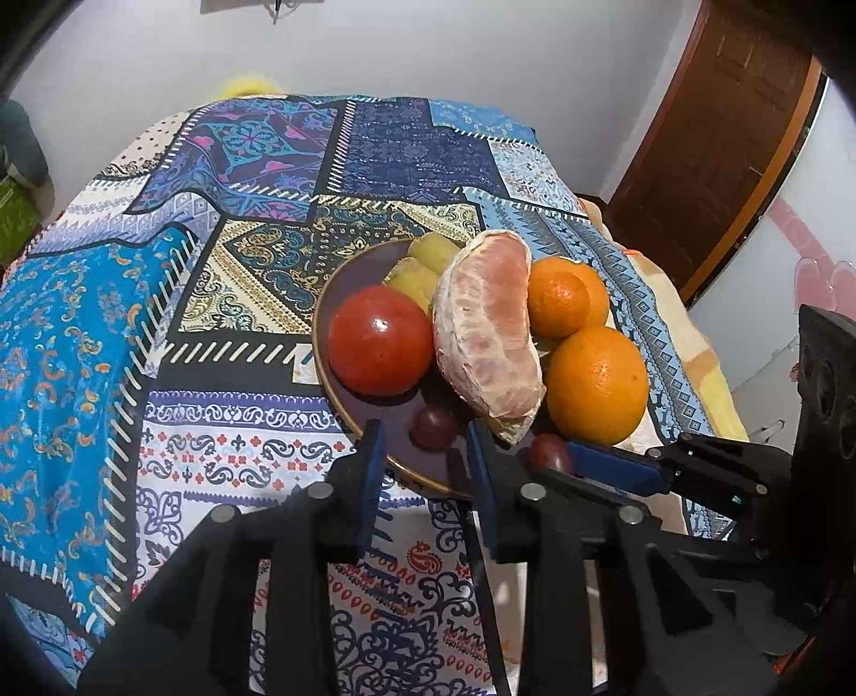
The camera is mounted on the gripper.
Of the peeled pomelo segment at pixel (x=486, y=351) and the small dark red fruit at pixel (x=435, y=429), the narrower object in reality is the small dark red fruit.
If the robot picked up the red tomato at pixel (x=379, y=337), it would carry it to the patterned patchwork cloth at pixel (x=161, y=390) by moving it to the left in the frame.
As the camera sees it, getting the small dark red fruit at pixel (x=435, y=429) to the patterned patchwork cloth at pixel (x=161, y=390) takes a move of 14.5 centimetres left, 1.3 centimetres up and 0.9 centimetres back.
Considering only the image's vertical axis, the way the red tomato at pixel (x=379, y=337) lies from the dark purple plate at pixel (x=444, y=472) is up.
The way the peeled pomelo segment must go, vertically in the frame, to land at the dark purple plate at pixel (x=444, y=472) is down.
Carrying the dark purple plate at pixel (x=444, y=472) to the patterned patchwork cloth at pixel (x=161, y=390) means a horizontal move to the left in the frame.
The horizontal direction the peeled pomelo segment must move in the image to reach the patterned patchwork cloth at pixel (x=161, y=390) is left.
